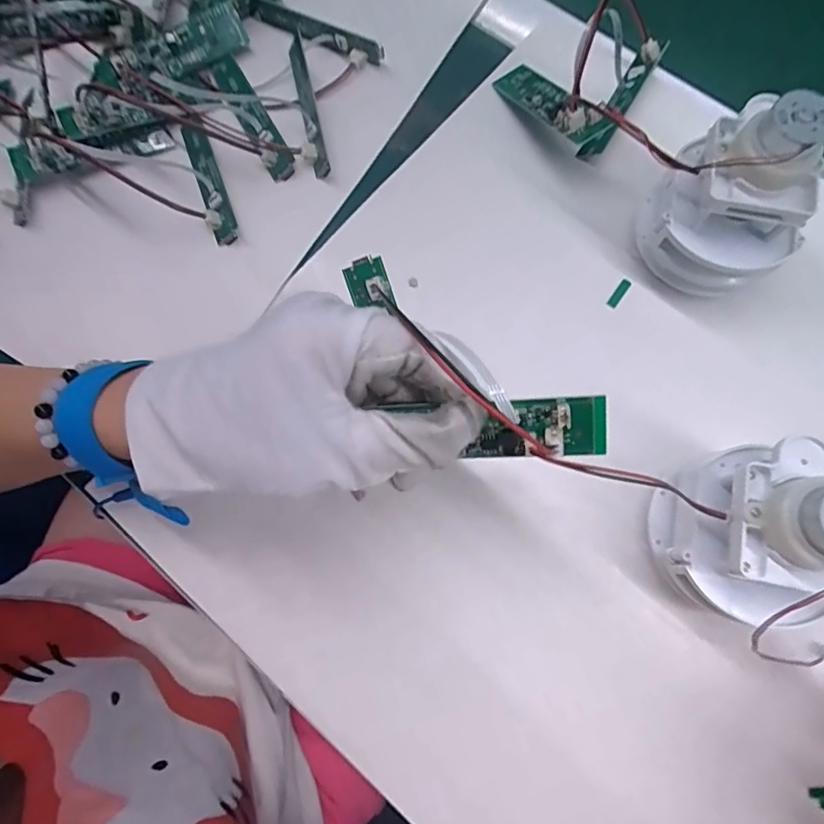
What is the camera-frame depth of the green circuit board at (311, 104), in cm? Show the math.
Edges: (294, 32), (326, 177)
Physical span across the view ~ 8.4 cm
Span in pixels = sqrt((326 - 294)**2 + (177 - 32)**2) = 148 px
Focal length ~ 540 px
Depth = focal length * physical span / span in pixels = 540 * 8.4 / 148 = 30.6 cm
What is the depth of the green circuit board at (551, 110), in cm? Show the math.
Edges: (504, 75), (599, 136)
Physical span across the view ~ 6.2 cm
Span in pixels = sqrt((599 - 504)**2 + (136 - 75)**2) = 113 px
Depth = focal length * physical span / span in pixels = 540 * 6.2 / 113 = 29.6 cm
